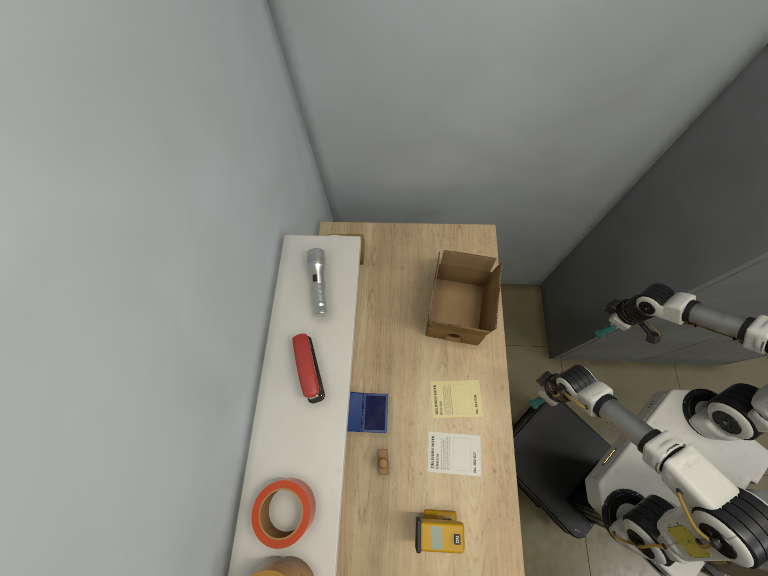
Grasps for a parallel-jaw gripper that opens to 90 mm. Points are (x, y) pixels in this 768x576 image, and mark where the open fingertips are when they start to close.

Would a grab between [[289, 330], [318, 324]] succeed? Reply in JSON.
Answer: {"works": false, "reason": "misses"}

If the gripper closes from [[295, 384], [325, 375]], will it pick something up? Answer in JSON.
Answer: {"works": true}

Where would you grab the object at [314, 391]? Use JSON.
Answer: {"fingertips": [[295, 369], [320, 362]]}

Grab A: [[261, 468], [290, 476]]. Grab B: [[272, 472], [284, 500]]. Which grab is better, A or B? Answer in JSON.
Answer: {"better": "B", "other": "finger_hits_object"}

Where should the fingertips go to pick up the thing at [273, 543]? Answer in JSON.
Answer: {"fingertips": [[272, 474], [279, 502]]}

